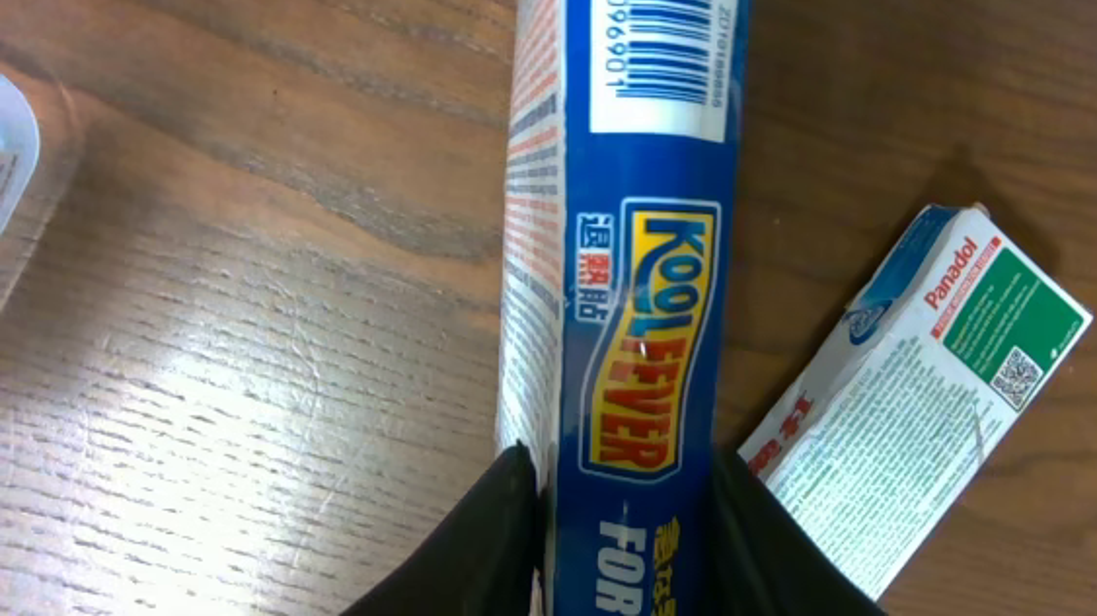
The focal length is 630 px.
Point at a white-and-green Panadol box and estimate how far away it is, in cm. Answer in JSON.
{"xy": [916, 400], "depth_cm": 16.7}
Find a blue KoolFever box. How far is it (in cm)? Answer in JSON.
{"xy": [624, 207], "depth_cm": 7.5}
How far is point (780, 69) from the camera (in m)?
0.183
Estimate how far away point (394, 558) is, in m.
0.181
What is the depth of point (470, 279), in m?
0.176
